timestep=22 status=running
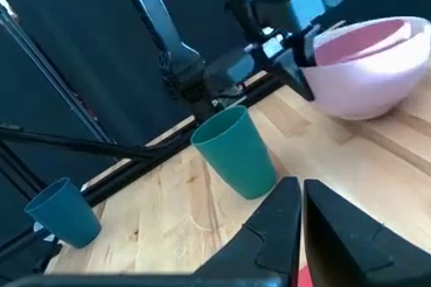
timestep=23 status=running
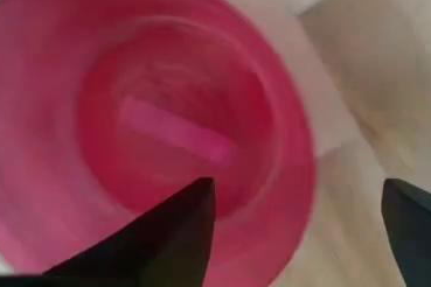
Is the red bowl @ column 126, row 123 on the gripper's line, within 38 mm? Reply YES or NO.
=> NO
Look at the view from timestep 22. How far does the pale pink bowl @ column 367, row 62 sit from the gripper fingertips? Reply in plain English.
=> About 343 mm.
